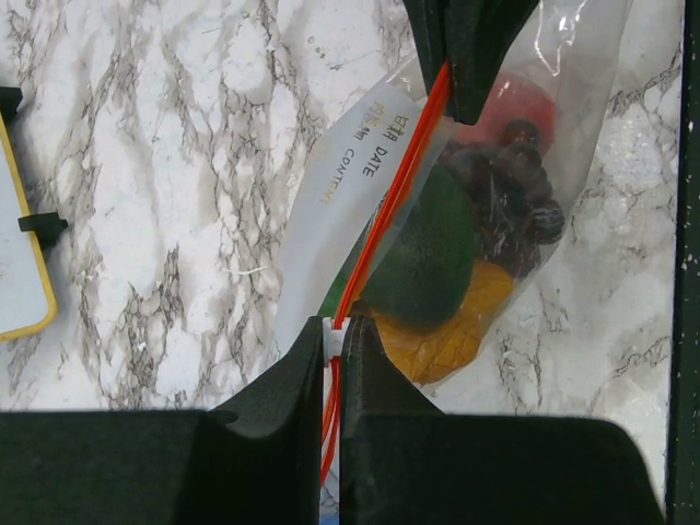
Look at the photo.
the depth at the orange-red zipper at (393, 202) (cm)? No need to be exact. 16 cm
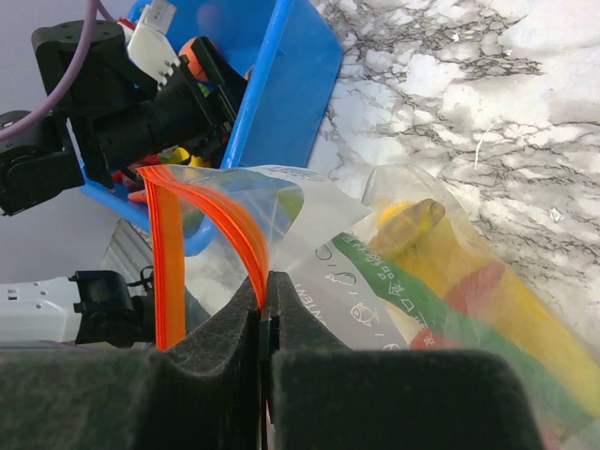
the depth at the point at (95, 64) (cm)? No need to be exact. 31 cm
